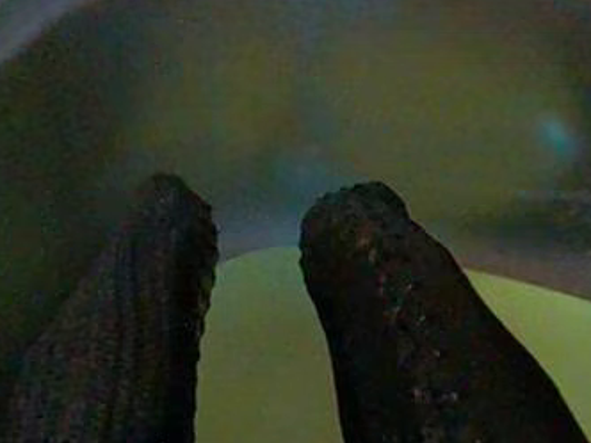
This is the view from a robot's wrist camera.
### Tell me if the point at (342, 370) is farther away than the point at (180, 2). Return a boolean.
False

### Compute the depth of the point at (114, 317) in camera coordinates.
I'd estimate 6.9 centimeters.

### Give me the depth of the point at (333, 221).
I'd say 9.0 centimeters.

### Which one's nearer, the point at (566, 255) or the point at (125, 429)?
I'd say the point at (125, 429).

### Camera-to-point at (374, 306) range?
About 7.7 centimeters.

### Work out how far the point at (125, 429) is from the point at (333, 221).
Straight line: 4.0 centimeters.

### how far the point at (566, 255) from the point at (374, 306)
~33.2 centimeters

